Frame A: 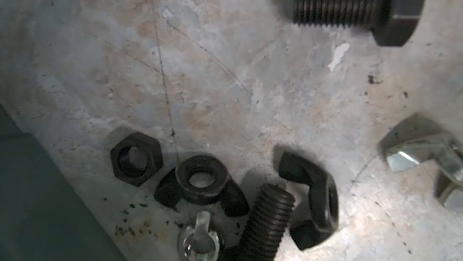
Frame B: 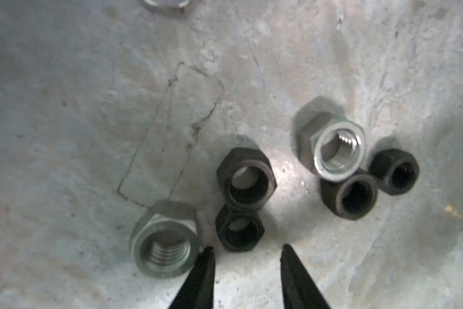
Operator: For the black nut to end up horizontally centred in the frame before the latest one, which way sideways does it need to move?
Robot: Right.
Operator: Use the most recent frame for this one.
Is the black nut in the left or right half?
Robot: Right.
